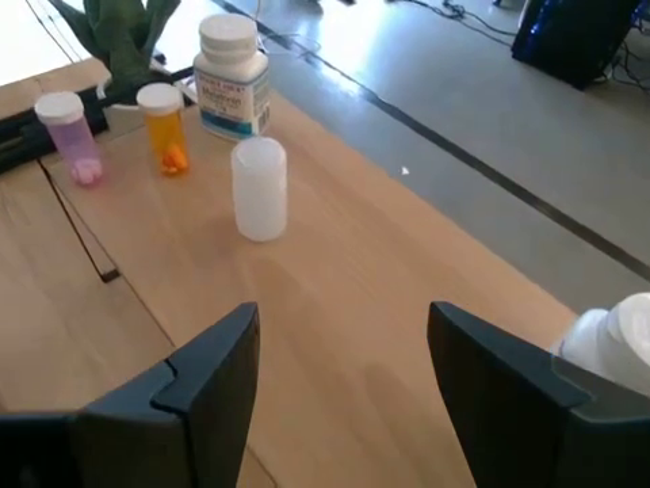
If this image had been mistakenly mirrored left-to-right, on which side of the milky white bottle at (260, 191) would the orange bottle at (161, 126) appear, left or right?
(1) right
(2) left
Answer: (1) right
From the wrist camera's view, if the gripper slides left, is it moving toward or away from the pink bottle at (67, 133)?
(1) away from
(2) toward
Answer: (2) toward
From the camera's perspective, should a hand pushing the orange bottle at (161, 126) sideways toward the gripper start on its right or left side?
(1) left
(2) right
Answer: (1) left
Between the pink bottle at (67, 133) and the milky white bottle at (260, 191), which would max() with key set to pixel x return, the milky white bottle at (260, 191) or the pink bottle at (67, 133)?
(1) the milky white bottle
(2) the pink bottle
Answer: (1) the milky white bottle
